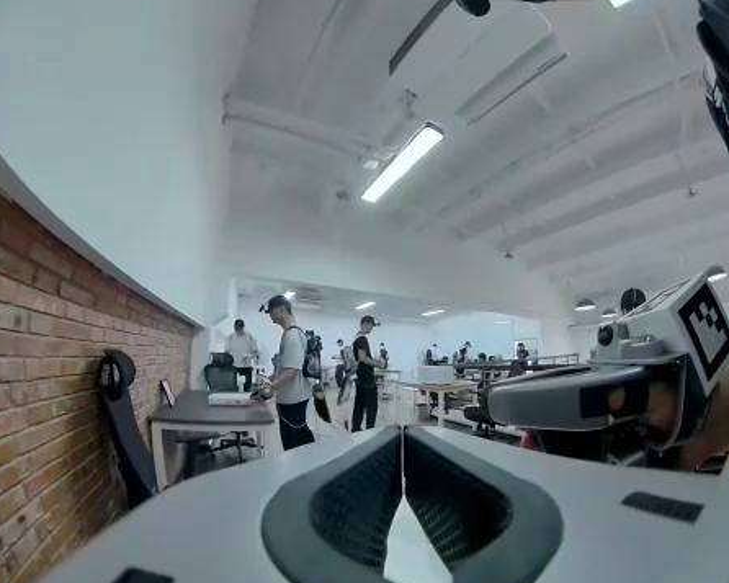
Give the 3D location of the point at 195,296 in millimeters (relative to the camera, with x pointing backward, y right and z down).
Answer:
(-1977, -1464, 24)

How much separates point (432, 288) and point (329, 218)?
6.960 feet

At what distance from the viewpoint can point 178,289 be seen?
1482mm

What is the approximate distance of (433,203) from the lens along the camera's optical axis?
142.24 inches

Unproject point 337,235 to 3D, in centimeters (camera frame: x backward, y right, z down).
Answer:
(-364.7, -40.3, -82.0)

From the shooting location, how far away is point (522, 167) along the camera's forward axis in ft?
7.962

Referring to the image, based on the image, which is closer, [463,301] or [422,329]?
[463,301]

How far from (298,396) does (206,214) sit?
168.5 cm

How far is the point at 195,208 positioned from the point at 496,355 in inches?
233.65

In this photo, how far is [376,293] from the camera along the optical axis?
380.7 cm

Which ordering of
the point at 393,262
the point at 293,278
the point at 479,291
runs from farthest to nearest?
the point at 479,291 > the point at 393,262 > the point at 293,278

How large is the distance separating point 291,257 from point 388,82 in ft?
7.637

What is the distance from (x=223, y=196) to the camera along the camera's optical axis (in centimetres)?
248.3

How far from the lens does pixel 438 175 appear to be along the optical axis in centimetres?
297.9

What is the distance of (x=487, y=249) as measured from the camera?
5047mm

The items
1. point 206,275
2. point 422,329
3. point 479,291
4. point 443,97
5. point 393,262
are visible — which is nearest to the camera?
point 443,97

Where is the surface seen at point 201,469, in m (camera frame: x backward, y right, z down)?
(-1.854, -1.617, 1.650)

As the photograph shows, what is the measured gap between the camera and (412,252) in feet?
13.785

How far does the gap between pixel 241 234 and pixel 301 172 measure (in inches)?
44.58

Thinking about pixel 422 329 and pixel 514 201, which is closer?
pixel 514 201

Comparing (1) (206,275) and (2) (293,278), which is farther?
(2) (293,278)

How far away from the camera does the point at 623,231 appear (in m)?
3.285

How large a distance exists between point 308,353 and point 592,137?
3857mm
